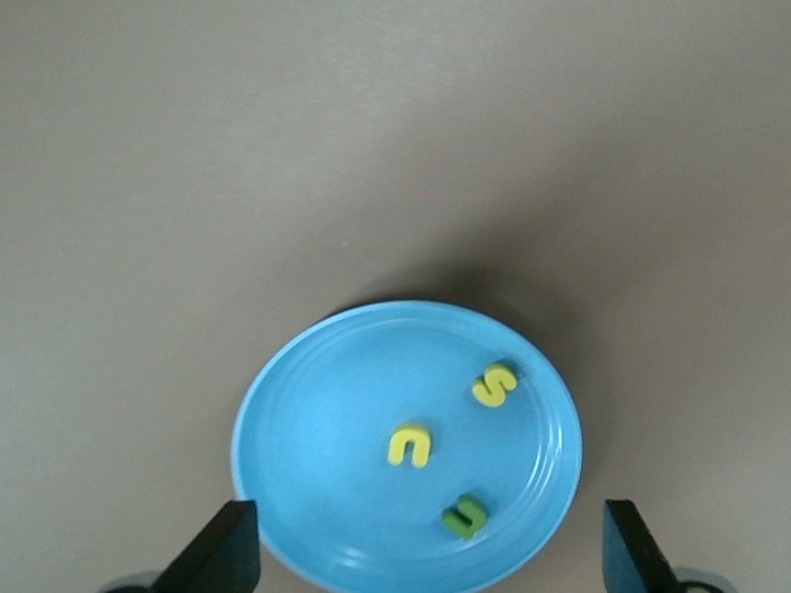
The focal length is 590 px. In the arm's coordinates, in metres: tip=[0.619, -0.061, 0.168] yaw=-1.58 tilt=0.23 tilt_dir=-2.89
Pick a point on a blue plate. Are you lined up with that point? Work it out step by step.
Blue plate: pixel (352, 519)
Spot straight below the gripper: (431, 317)
Gap right in the image ≈ -0.055 m
Gap up in the image ≈ -0.132 m
Image right, in the arm's axes = (cos(yaw), sin(yaw)) = (cos(-1.58), sin(-1.58)) = (-0.009, -1.000)
Image up, in the arm's axes = (-sin(yaw), cos(yaw)) = (1.000, -0.009)
Move = gap right × image right + gap up × image up = -0.055 × (-0.009, -1.000) + (-0.132) × (1.000, -0.009) = (-0.132, 0.056) m
New position = tip + move = (0.619, -0.061) + (-0.132, 0.056) = (0.487, -0.005) m
Length of the move = √((-0.132)² + 0.056²) = 0.143 m
Lined up (within 0.02 m)? 0.143 ≥ 0.02, so no
